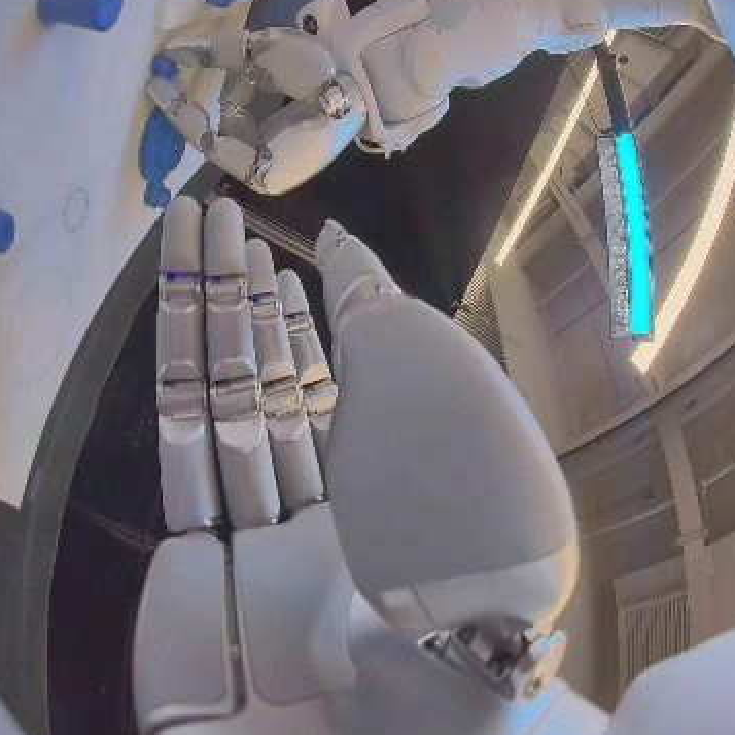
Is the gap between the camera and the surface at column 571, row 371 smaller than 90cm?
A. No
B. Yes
A.
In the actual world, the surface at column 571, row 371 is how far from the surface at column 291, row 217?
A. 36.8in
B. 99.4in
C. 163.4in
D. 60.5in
B.
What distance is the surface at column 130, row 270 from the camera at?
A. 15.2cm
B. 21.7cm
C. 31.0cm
B.
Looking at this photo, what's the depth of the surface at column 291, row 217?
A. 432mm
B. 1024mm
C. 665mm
B.
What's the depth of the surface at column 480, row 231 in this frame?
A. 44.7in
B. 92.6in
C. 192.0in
A.
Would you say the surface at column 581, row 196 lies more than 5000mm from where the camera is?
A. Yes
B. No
B.
